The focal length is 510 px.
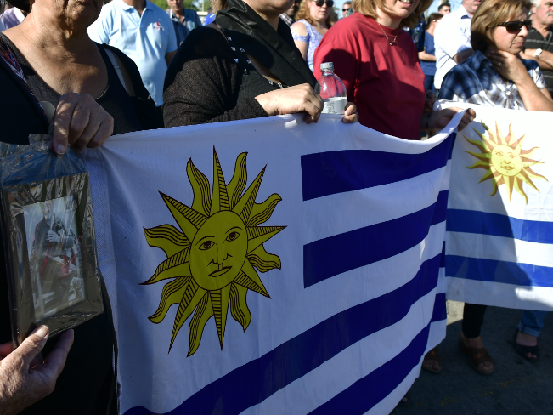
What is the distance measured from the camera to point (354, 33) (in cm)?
256

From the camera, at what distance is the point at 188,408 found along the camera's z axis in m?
1.52

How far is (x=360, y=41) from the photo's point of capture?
8.38ft

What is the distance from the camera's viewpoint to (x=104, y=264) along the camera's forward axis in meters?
1.29

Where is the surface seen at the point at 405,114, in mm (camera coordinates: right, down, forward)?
(665, -484, 2668)

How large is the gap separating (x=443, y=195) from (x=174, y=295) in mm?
1871

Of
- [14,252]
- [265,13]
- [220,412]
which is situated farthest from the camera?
[265,13]

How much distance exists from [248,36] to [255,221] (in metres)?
0.75

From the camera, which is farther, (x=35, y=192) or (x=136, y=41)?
(x=136, y=41)

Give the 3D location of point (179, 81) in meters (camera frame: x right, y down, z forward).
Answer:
(-0.34, -0.45, 1.78)

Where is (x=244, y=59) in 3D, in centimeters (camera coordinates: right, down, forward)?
(-12, -55, 187)

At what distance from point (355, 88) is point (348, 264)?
0.98 meters

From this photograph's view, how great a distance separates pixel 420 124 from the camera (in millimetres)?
2981

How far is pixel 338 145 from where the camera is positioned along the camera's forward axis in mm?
2008

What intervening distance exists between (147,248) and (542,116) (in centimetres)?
247

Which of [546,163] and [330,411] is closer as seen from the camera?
[330,411]

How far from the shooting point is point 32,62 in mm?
1638

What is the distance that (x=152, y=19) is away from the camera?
4626mm

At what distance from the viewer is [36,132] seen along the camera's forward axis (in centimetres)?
114

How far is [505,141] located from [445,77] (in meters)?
0.68

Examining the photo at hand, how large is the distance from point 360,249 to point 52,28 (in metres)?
1.43

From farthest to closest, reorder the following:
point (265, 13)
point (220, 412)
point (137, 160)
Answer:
point (265, 13), point (220, 412), point (137, 160)

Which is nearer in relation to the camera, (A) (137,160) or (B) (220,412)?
(A) (137,160)
